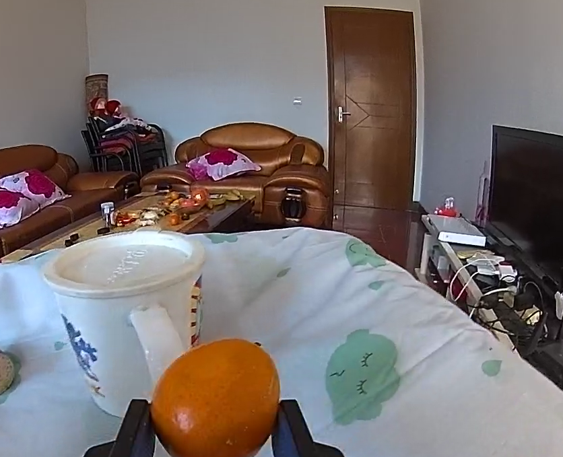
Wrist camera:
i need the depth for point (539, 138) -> It's roughly 127.4 cm from the lens.
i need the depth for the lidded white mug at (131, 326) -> It's roughly 19.9 cm from the lens.
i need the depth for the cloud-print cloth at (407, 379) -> It's roughly 20.5 cm from the lens.
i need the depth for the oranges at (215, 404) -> It's roughly 9.6 cm from the lens.
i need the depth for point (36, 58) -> It's roughly 328.6 cm from the lens.
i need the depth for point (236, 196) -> It's roughly 235.8 cm from the lens.
